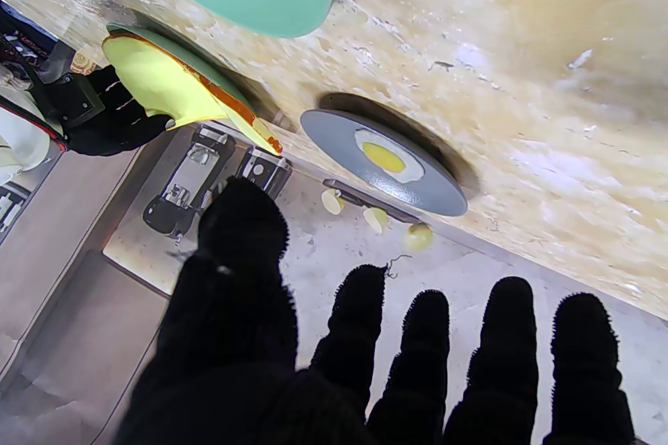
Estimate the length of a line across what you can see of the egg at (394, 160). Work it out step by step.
True size ≈ 7.8 cm
Opposite edges: (356, 131), (419, 179)
Size in the image = √((419 - 356)² + (179 - 131)²) = 79 px
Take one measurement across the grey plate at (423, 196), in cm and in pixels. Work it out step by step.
True size ≈ 16.7 cm
Opposite edges: (303, 114), (467, 205)
Size in the image = √((467 - 303)² + (205 - 114)²) = 188 px
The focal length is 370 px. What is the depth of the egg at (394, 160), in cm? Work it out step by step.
Depth = focal length × true size / size in the image = 370 × 7.8 / 79 = 36.5 cm
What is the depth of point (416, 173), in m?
0.366
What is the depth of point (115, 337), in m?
0.648
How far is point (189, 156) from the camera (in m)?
0.706
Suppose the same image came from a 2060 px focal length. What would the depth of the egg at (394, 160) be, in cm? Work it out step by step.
Depth = focal length × true size / size in the image = 2060 × 7.8 / 79 = 203.4 cm
